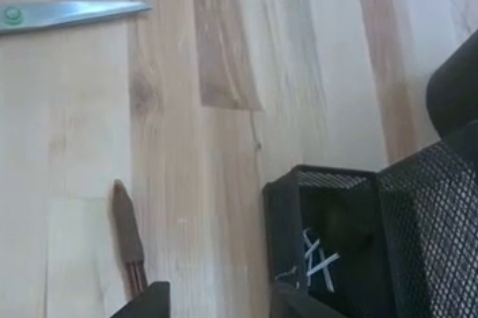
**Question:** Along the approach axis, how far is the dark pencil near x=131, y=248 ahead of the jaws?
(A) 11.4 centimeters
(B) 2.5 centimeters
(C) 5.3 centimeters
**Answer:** A

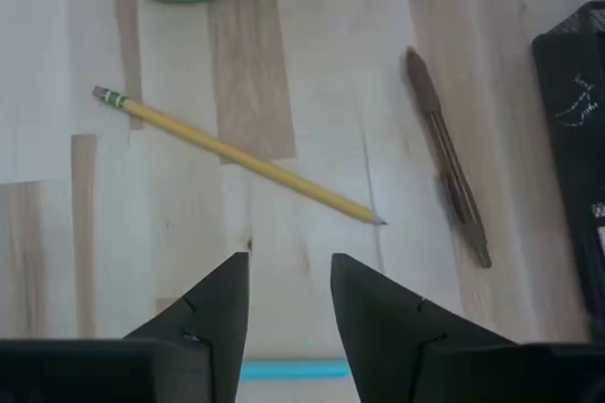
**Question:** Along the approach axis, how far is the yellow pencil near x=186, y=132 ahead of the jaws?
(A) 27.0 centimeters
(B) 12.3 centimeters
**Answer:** B

